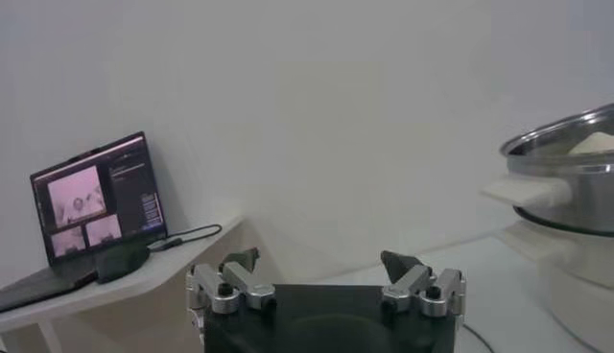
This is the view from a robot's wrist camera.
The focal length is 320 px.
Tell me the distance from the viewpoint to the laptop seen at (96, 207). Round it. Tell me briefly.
About 76 centimeters from the camera.

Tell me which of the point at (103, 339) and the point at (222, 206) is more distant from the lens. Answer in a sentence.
The point at (103, 339) lies farther out.

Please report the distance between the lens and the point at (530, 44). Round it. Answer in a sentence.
The point at (530, 44) sits about 60 centimeters away.

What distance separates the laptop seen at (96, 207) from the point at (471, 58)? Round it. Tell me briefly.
91 centimeters or so.

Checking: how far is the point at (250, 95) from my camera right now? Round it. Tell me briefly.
Around 70 centimeters.

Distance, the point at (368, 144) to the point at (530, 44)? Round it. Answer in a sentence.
My estimate is 36 centimeters.

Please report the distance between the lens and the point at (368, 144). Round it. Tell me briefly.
Around 67 centimeters.

